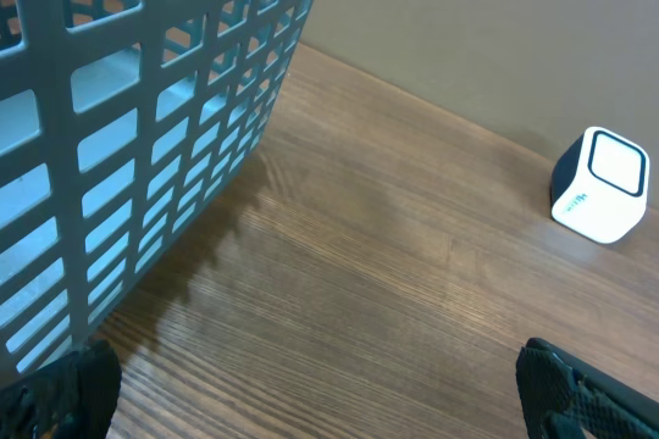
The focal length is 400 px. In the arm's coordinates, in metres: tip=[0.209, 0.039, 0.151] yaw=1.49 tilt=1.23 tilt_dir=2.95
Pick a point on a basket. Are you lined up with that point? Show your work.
Basket: pixel (51, 66)
Spot straight below the gripper: below the image
Gap right in the image ≈ -0.073 m
Gap up in the image ≈ 0.044 m
Image right, in the arm's axes = (cos(yaw), sin(yaw)) = (cos(1.49), sin(1.49)) = (0.081, 0.997)
Image up, in the arm's axes = (-sin(yaw), cos(yaw)) = (-0.997, 0.081)
Move = gap right × image right + gap up × image up = -0.073 × (0.081, 0.997) + 0.044 × (-0.997, 0.081) = (-0.050, -0.069) m
Target = tip + move = (0.209, 0.039) + (-0.050, -0.069) = (0.159, -0.030) m
Length of the move = √((-0.050)² + (-0.069)²) = 0.085 m
Lined up (within 0.02 m)? 0.085 ≥ 0.02, so no
